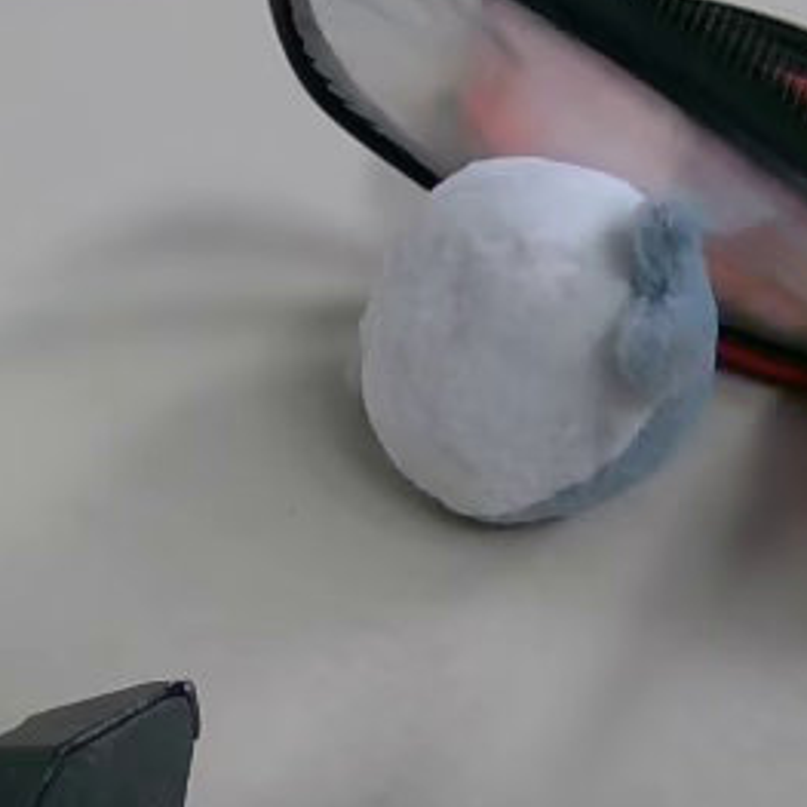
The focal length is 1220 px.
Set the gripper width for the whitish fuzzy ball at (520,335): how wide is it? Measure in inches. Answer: 2.4 in
